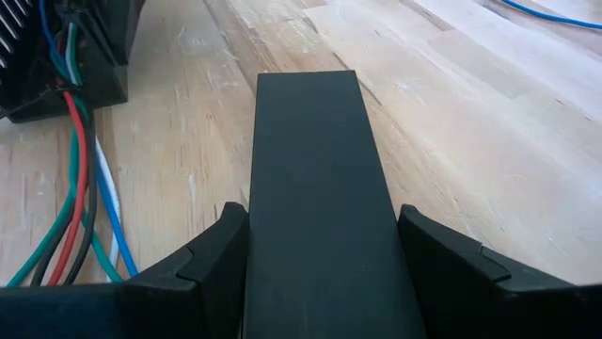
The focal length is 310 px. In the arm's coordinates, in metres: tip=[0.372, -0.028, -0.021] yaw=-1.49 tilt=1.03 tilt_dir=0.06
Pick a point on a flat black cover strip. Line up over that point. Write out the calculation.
Flat black cover strip: at (315, 197)
Going straight down, the gripper lands at: (330, 222)
Gap right in the image ~ -0.006 m
Gap up in the image ~ 0.001 m
Image right, in the arm's axes = (cos(yaw), sin(yaw)) = (cos(-1.49), sin(-1.49)) = (0.081, -0.997)
Image up, in the arm's axes = (-sin(yaw), cos(yaw)) = (0.997, 0.081)
Move = gap right * image right + gap up * image up = -0.006 * (0.081, -0.997) + 0.001 * (0.997, 0.081) = (0.001, 0.006) m
New position = tip + move = (0.372, -0.028) + (0.001, 0.006) = (0.373, -0.022) m
Length of the move = sqrt(0.001**2 + 0.006**2) = 0.006 m
Lined up before the move (within 0.02 m)? 0.006 < 0.02, so yes
